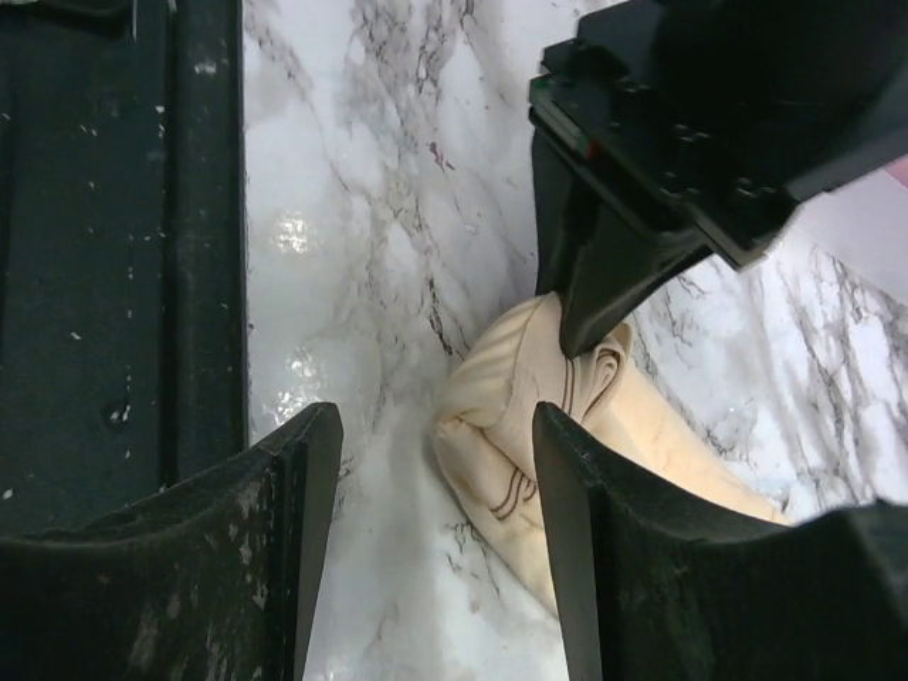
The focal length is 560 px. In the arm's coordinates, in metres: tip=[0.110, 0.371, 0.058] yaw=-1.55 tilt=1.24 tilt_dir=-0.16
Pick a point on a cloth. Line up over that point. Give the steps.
Cloth: at (515, 369)
Going straight down, the gripper lands at: (380, 442)
Gap right in the image ≈ 0.030 m
Gap up in the image ≈ 0.018 m
Image right, in the arm's axes = (cos(yaw), sin(yaw)) = (cos(-1.55), sin(-1.55)) = (0.021, -1.000)
Image up, in the arm's axes = (-sin(yaw), cos(yaw)) = (1.000, 0.021)
Move = gap right * image right + gap up * image up = 0.030 * (0.021, -1.000) + 0.018 * (1.000, 0.021) = (0.019, -0.030) m
New position = tip + move = (0.110, 0.371) + (0.019, -0.030) = (0.129, 0.341) m
Distance to move = sqrt(0.019^2 + (-0.030)^2) = 0.036 m
Already lined up (within 0.02 m)? 0.036 >= 0.02, so no
